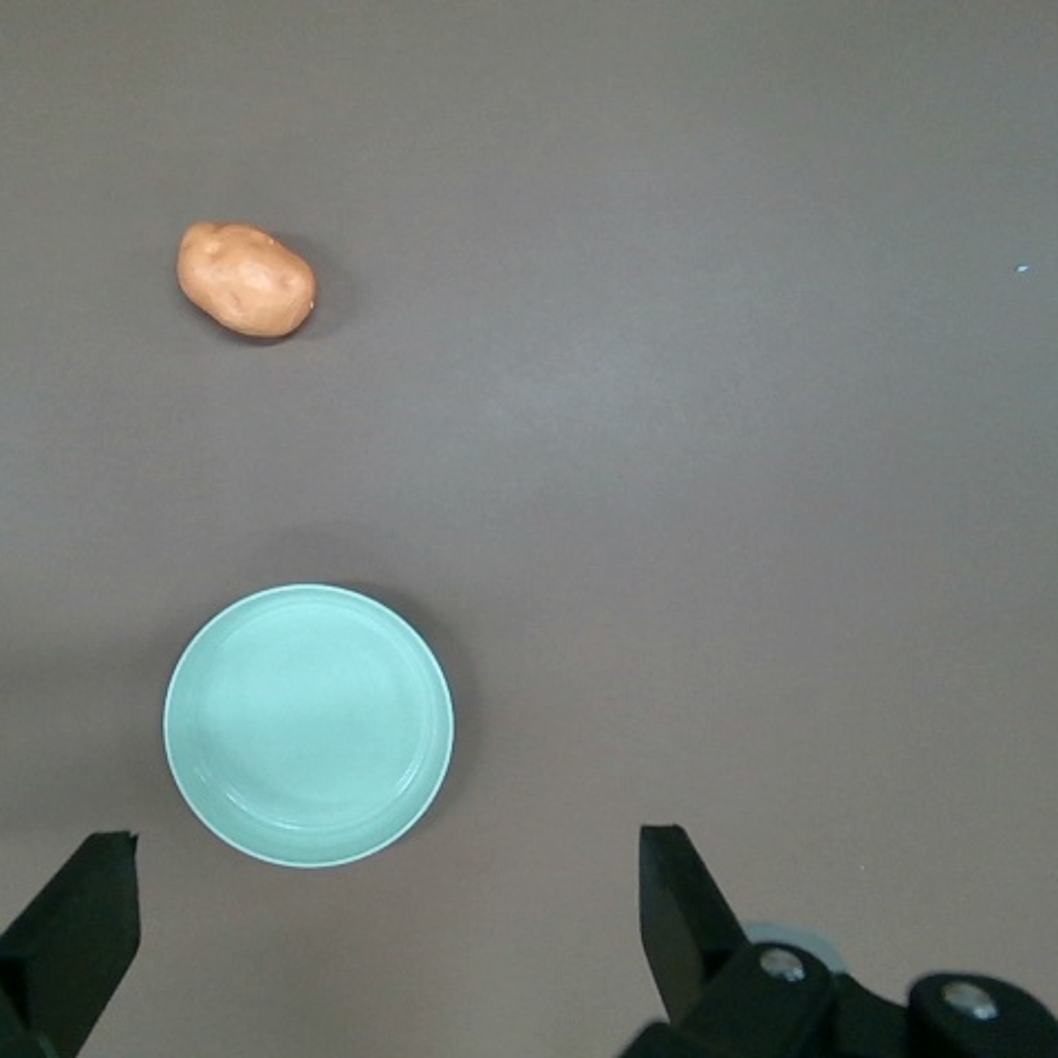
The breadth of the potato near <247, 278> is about 6.5 cm.
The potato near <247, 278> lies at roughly 53.6 cm from the camera.
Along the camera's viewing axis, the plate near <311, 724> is 60.2 cm out.
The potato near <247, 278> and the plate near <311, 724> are 30.5 cm apart.
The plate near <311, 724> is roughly 19.9 cm across.
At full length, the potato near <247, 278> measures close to 9.2 cm.
